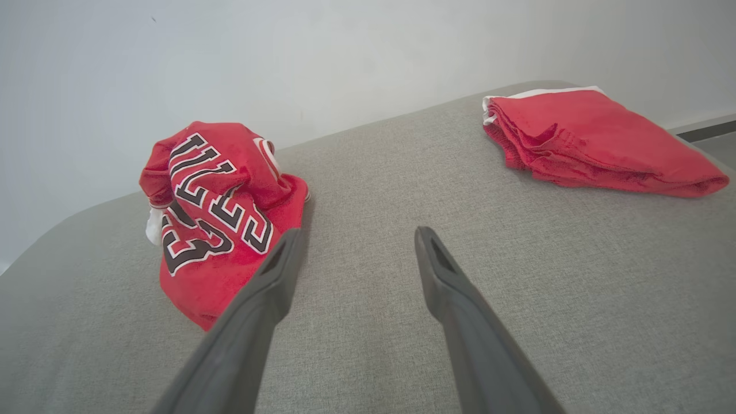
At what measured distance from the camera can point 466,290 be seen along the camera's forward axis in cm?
7.8

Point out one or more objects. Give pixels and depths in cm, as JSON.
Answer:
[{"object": "garment", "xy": [218, 212], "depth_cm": 22.3}]

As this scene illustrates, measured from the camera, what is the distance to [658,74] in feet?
1.869

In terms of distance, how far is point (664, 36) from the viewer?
20.57 inches

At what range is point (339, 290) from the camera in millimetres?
237

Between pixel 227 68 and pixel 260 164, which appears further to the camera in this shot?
pixel 227 68

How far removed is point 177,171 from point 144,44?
48.5cm

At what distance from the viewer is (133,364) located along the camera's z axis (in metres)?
0.239

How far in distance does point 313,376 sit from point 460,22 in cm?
61.7

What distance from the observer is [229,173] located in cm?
24.4

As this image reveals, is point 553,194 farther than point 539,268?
Yes

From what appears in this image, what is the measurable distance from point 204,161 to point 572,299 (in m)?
0.308

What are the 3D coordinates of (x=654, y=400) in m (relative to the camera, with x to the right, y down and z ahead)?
(0.162, 0.099, 0.146)

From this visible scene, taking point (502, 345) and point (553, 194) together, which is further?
point (553, 194)

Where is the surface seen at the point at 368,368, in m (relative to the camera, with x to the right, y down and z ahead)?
(0.000, 0.100, 0.194)

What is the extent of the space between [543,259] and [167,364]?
322mm

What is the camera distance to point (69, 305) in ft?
1.017

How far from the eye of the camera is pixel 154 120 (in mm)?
593
